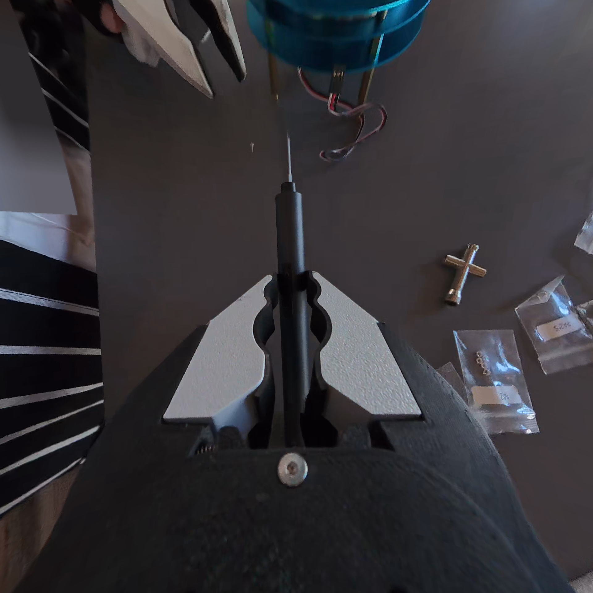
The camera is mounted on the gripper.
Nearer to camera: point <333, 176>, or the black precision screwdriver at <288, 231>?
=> The black precision screwdriver at <288, 231>.
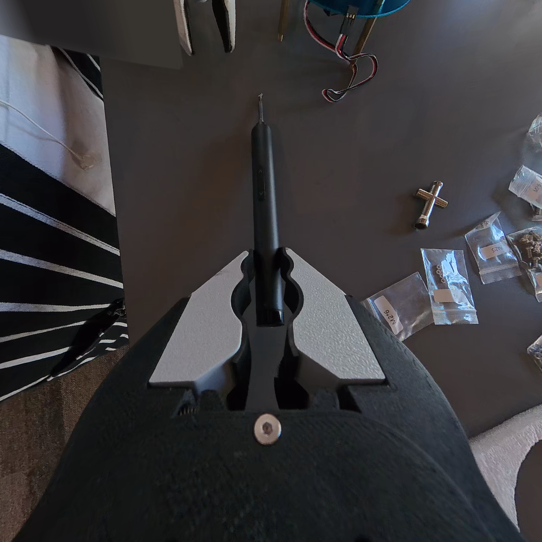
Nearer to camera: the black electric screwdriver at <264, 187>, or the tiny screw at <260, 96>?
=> The black electric screwdriver.
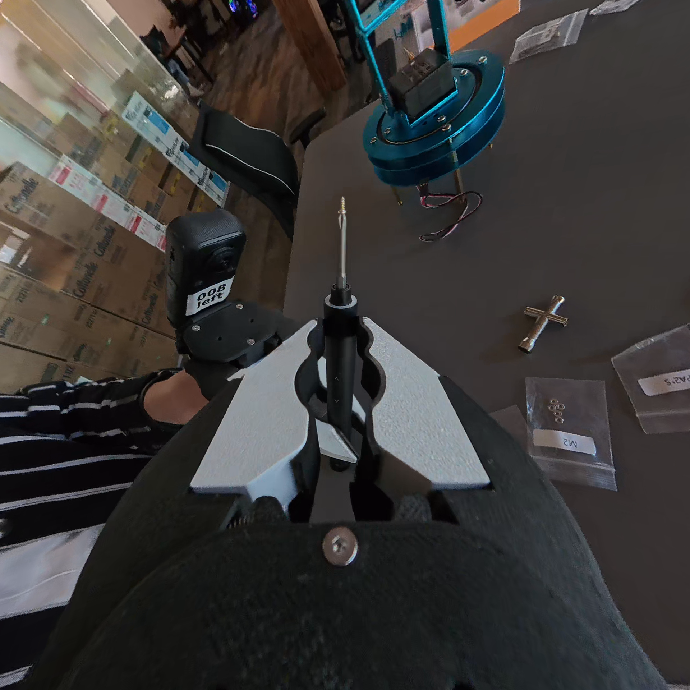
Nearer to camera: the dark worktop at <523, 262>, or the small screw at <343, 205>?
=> The small screw.
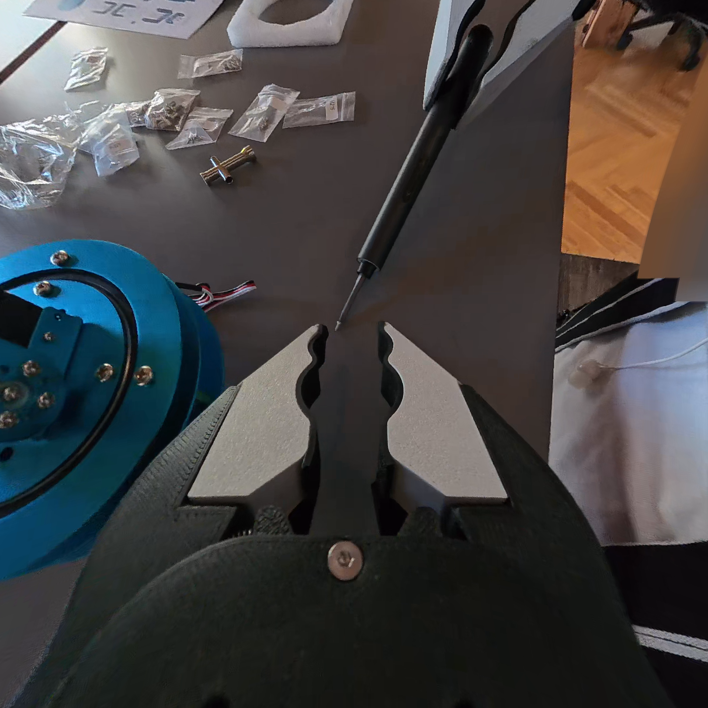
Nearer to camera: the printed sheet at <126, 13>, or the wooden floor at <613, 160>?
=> The printed sheet.
